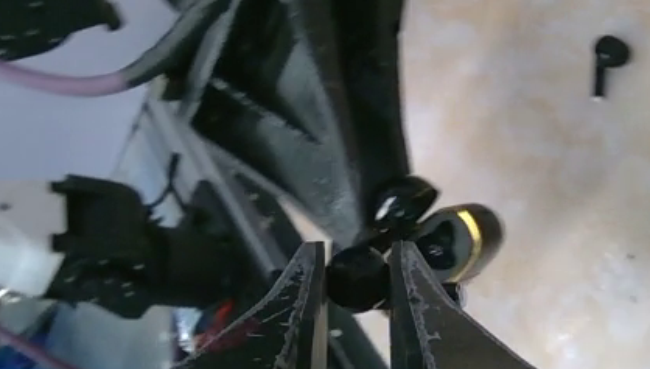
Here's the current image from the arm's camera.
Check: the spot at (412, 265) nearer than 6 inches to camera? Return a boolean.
true
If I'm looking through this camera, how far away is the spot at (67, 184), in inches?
19.3 inches
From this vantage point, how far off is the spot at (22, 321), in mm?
880 millimetres
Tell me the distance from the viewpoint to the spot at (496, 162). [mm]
368 millimetres
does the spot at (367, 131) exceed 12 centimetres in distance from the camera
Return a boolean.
true
